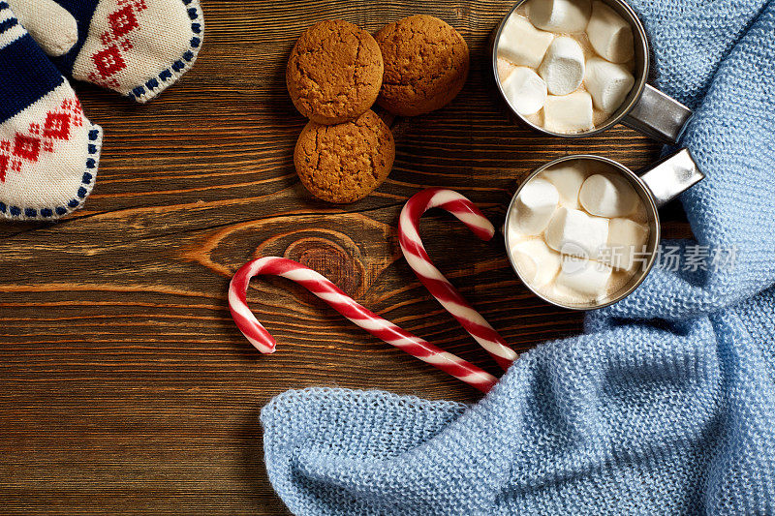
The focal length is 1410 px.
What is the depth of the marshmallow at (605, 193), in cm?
75.5
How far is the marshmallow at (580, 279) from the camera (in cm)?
75.6
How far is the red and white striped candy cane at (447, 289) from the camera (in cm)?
79.1
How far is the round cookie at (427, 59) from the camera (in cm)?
77.7
